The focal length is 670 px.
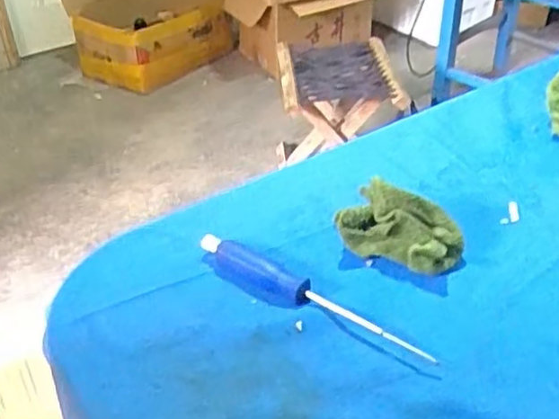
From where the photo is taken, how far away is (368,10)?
222.4 cm

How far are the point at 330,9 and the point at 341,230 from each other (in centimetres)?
170.3

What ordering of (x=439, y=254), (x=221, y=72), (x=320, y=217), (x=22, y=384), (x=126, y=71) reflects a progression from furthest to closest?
(x=221, y=72)
(x=126, y=71)
(x=22, y=384)
(x=320, y=217)
(x=439, y=254)

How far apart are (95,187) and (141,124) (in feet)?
0.911

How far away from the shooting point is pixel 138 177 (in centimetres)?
174.1

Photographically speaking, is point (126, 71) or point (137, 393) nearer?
point (137, 393)

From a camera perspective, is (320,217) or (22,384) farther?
(22,384)

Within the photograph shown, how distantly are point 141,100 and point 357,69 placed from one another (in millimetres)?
825

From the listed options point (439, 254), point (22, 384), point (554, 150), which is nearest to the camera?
point (439, 254)

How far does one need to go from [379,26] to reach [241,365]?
2.143 meters

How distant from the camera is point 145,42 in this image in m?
2.140

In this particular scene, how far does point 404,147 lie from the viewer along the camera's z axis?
630 mm

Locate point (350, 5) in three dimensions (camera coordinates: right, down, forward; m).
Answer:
(0.223, -0.643, 2.123)

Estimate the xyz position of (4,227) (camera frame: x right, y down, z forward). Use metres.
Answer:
(-0.655, 0.044, 1.591)

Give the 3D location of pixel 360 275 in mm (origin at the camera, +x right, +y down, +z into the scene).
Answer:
(59, 48, 486)

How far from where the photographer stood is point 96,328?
0.454m

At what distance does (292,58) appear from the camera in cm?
154.0

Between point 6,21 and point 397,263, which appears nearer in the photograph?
point 397,263

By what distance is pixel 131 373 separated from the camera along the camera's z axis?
16.60 inches

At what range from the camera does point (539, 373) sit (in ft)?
1.345

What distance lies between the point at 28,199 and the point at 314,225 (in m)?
1.331

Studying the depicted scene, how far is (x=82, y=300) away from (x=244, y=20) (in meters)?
1.855

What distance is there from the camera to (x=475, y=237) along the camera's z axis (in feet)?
1.683
